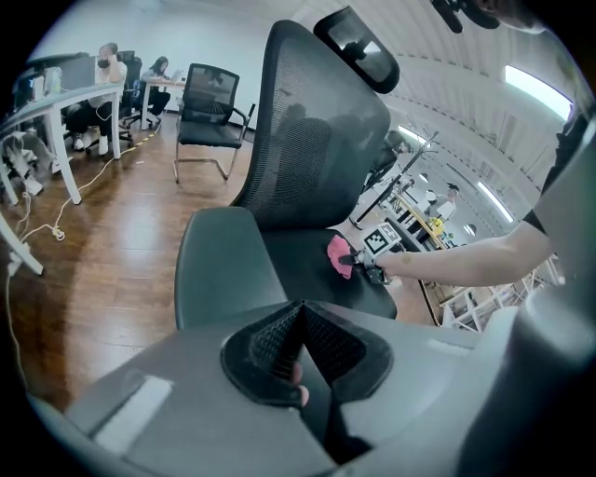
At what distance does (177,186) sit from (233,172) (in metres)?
0.576

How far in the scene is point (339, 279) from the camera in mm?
413

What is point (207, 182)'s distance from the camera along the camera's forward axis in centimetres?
103.4

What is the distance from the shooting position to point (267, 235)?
0.402 m

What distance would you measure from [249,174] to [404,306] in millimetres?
1978

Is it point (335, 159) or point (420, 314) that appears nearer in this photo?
point (335, 159)

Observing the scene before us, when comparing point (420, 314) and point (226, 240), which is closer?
point (226, 240)

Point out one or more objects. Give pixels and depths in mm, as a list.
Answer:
- cloth (337, 254): 469 mm
- seat (290, 252): 399 mm

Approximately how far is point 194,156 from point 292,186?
152.0 centimetres

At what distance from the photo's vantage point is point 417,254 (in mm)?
292

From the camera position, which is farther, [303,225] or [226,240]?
[303,225]

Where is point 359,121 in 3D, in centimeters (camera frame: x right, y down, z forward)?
(17.6, -33.2, 32.3)

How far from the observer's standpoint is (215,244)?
0.111 m

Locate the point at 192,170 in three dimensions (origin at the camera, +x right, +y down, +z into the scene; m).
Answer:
(-0.978, -0.603, 1.034)

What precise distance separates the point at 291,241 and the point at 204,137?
948 millimetres

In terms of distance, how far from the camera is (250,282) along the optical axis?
105mm

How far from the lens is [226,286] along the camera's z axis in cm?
9.5

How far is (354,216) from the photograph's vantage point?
208.5 centimetres
